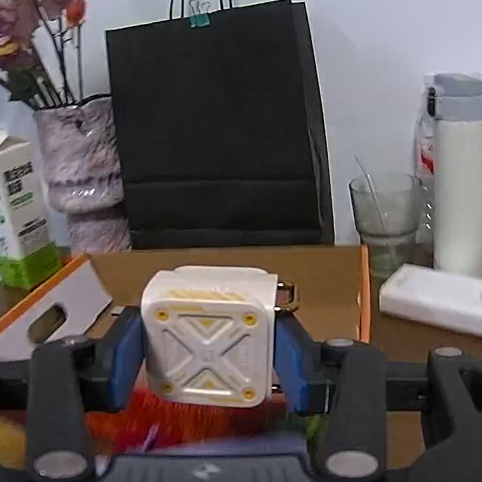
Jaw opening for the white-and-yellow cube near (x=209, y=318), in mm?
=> Maybe 34 millimeters.
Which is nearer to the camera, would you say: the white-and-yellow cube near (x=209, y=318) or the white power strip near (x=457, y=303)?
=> The white-and-yellow cube, I think.
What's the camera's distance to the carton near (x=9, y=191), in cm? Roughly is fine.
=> Somewhere near 63 centimeters.
